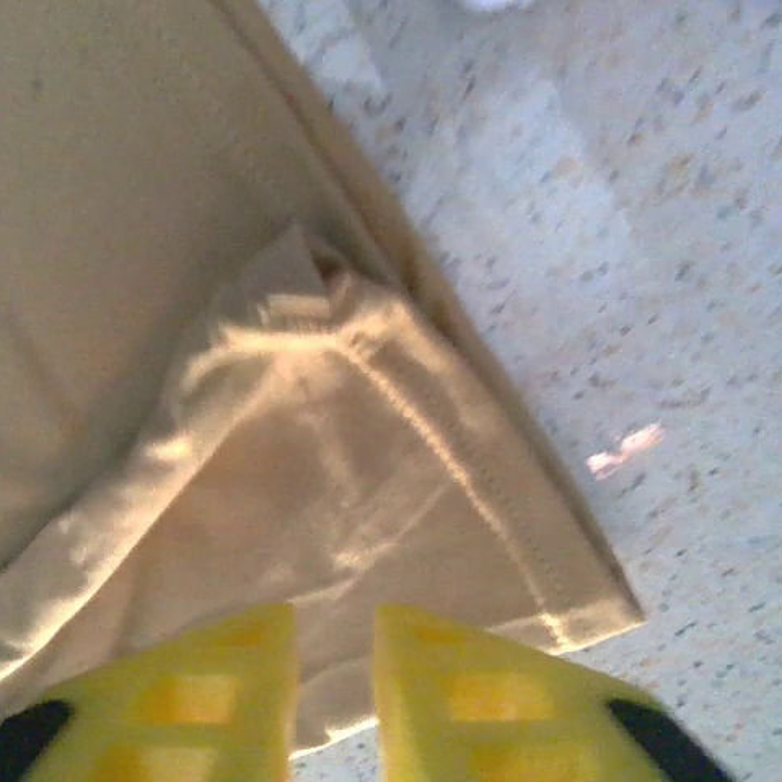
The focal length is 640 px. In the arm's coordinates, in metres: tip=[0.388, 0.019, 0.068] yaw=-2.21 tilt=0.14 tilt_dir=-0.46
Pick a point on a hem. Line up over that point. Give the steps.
Hem: at (486, 502)
Where the gripper would land: (338, 491)
Gap right in the picture ~ 0.031 m
Gap up in the picture ~ -0.002 m
Picture right, in the arm's axes = (cos(yaw), sin(yaw)) = (cos(-2.21), sin(-2.21)) = (-0.597, -0.803)
Picture up, in the arm's axes = (-sin(yaw), cos(yaw)) = (0.803, -0.597)
Move = gap right * picture right + gap up * picture up = 0.031 * (-0.597, -0.803) + (-0.002) * (0.803, -0.597) = (-0.020, -0.024) m
Target = tip + move = (0.388, 0.019) + (-0.020, -0.024) = (0.368, -0.005) m
Distance to move = sqrt((-0.020)**2 + (-0.024)**2) = 0.031 m
Lined up before the move (within 0.02 m)? 0.031 >= 0.02, so no
